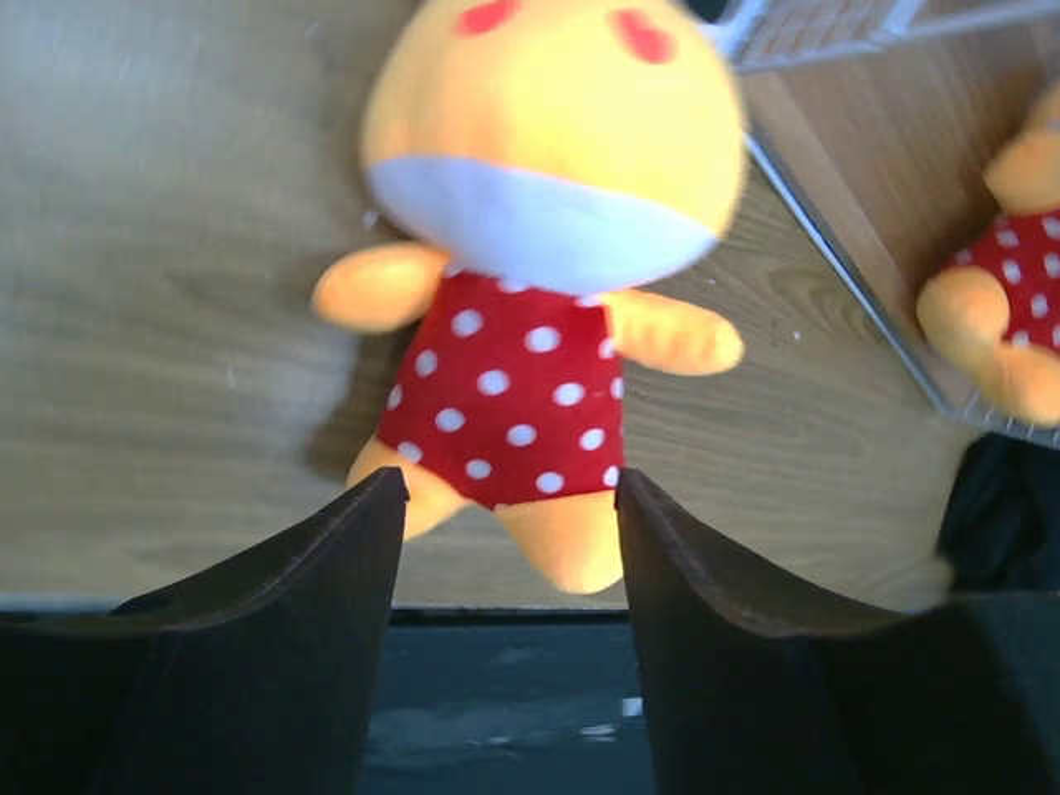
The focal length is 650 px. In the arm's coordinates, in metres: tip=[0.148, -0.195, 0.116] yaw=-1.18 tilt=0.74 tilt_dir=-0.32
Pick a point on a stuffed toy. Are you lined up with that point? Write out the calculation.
Stuffed toy: at (554, 144)
Spot straight below the gripper: (399, 399)
Gap right in the image: about 0.027 m
Gap up in the image: about 0.074 m
Image right, in the arm's axes = (cos(yaw), sin(yaw)) = (cos(-1.18), sin(-1.18)) = (0.381, -0.925)
Image up, in the arm's axes = (-sin(yaw), cos(yaw)) = (0.925, 0.381)
Move = gap right * image right + gap up * image up = 0.027 * (0.381, -0.925) + 0.074 * (0.925, 0.381) = (0.079, 0.003) m
New position = tip + move = (0.148, -0.195) + (0.079, 0.003) = (0.227, -0.192) m
Length of the move = sqrt(0.079^2 + 0.003^2) = 0.079 m
Lined up (within 0.02 m)? 0.079 >= 0.02, so no
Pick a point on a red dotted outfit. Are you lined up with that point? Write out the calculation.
Red dotted outfit: at (505, 398)
Spot straight below the gripper: (399, 399)
Gap right in the image: about 0.026 m
Gap up in the image: about 0.002 m
Image right, in the arm's axes = (cos(yaw), sin(yaw)) = (cos(-1.18), sin(-1.18)) = (0.381, -0.925)
Image up, in the arm's axes = (-sin(yaw), cos(yaw)) = (0.925, 0.381)
Move = gap right * image right + gap up * image up = 0.026 * (0.381, -0.925) + 0.002 * (0.925, 0.381) = (0.012, -0.023) m
New position = tip + move = (0.148, -0.195) + (0.012, -0.023) = (0.160, -0.218) m
Length of the move = sqrt(0.012^2 + (-0.023)^2) = 0.026 m
Lined up (within 0.02 m)? 0.026 >= 0.02, so no
